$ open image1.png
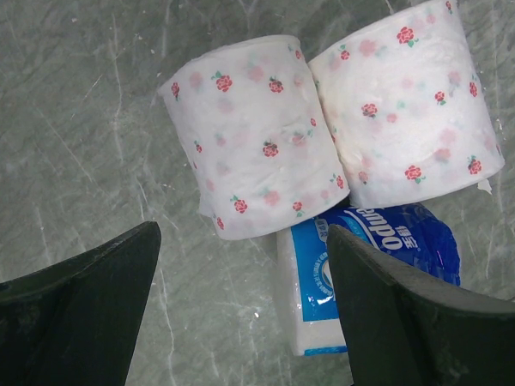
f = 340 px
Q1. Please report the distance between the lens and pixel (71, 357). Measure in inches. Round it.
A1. 3in

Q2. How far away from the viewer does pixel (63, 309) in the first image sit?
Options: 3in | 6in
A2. 3in

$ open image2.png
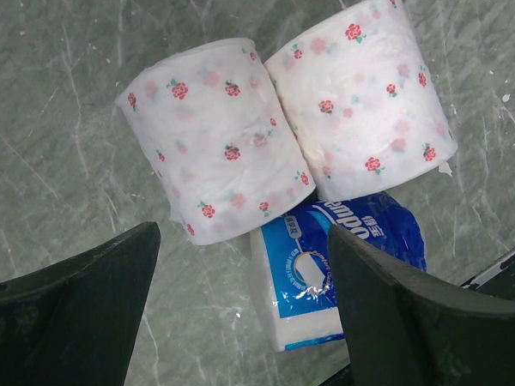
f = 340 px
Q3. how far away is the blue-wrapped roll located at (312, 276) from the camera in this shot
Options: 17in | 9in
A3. 9in

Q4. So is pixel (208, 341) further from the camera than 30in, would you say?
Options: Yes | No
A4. No

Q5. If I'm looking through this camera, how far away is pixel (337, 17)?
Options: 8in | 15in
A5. 8in

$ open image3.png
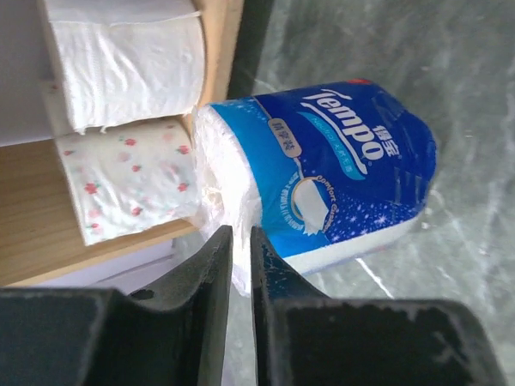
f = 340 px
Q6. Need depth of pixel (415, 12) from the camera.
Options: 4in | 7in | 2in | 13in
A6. 7in

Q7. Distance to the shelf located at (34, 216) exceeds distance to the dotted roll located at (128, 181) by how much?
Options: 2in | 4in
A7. 2in

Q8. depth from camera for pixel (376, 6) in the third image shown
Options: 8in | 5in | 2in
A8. 8in

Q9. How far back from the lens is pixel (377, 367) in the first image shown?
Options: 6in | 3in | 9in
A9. 3in

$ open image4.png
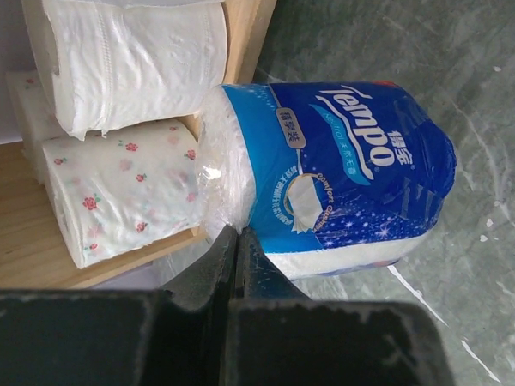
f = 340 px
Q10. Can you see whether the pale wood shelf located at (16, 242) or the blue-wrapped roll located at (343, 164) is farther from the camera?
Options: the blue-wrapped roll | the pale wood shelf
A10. the pale wood shelf

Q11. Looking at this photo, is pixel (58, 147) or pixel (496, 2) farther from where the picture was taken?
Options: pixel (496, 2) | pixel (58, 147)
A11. pixel (58, 147)

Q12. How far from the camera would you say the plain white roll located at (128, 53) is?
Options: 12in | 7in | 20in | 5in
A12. 7in

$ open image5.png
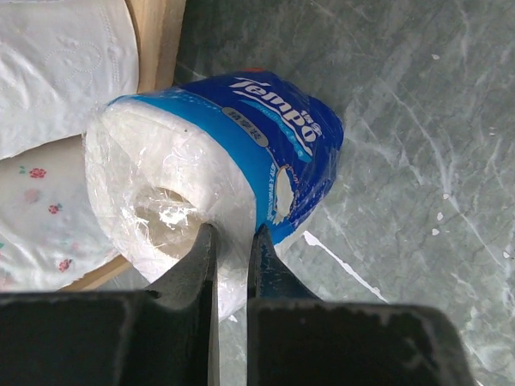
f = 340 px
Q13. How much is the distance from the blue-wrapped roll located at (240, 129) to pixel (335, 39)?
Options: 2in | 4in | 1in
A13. 4in

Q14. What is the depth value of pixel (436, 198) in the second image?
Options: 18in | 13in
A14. 13in

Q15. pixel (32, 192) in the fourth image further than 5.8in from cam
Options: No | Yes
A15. Yes

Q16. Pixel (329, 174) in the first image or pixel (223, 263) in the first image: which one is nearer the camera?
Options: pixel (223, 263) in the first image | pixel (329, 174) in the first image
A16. pixel (329, 174) in the first image

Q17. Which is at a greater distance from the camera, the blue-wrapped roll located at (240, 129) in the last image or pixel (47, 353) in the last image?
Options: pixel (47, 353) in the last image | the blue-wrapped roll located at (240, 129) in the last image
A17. the blue-wrapped roll located at (240, 129) in the last image

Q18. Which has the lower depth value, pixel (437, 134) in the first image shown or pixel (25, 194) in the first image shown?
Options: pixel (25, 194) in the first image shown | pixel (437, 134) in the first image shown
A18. pixel (437, 134) in the first image shown

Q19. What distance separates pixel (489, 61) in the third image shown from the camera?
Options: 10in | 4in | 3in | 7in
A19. 7in

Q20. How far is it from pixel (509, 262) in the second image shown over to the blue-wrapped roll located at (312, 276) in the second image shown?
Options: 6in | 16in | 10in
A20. 10in

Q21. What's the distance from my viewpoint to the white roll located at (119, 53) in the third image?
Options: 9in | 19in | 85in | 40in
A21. 9in

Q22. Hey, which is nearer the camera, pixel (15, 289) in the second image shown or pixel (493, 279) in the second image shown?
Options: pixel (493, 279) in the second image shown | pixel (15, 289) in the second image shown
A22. pixel (15, 289) in the second image shown

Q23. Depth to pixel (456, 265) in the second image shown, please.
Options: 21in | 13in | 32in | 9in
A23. 13in

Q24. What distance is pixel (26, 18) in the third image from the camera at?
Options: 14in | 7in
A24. 14in

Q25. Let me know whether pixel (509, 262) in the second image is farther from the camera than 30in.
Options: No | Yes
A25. No

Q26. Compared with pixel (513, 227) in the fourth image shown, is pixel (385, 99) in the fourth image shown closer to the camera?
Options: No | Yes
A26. Yes

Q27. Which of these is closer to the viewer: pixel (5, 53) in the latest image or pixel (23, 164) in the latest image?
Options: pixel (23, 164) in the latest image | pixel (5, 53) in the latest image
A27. pixel (5, 53) in the latest image

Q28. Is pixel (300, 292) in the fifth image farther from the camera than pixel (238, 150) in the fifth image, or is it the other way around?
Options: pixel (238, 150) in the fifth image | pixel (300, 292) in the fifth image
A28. pixel (238, 150) in the fifth image

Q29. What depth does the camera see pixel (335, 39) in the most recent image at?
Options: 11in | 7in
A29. 7in

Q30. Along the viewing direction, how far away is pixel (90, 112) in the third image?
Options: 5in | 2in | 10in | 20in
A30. 10in

